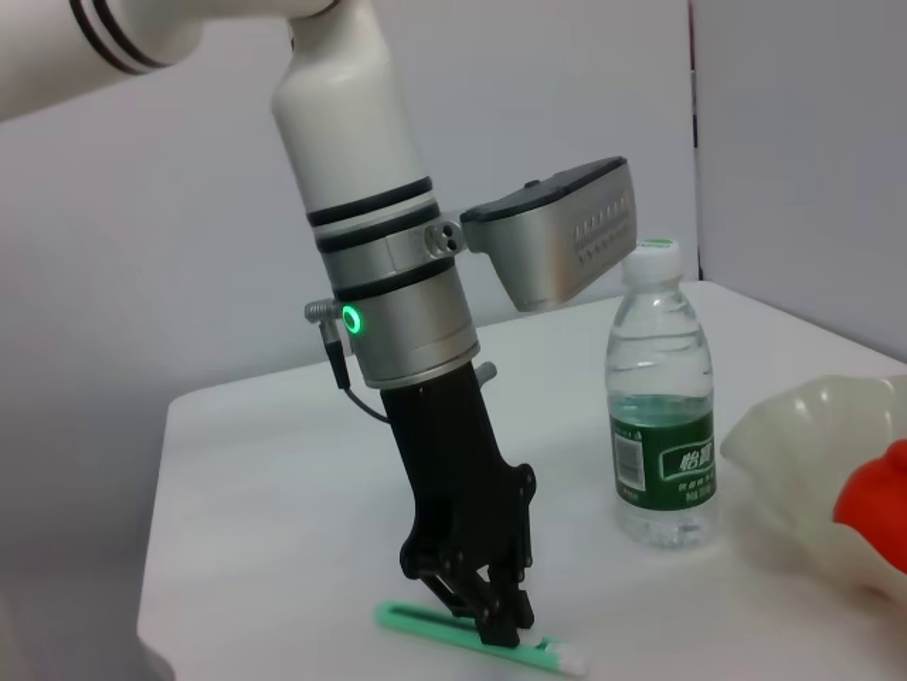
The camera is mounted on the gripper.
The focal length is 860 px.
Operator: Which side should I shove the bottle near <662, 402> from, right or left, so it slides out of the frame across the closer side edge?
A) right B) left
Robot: B
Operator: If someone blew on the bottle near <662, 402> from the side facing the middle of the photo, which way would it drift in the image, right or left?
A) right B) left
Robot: A
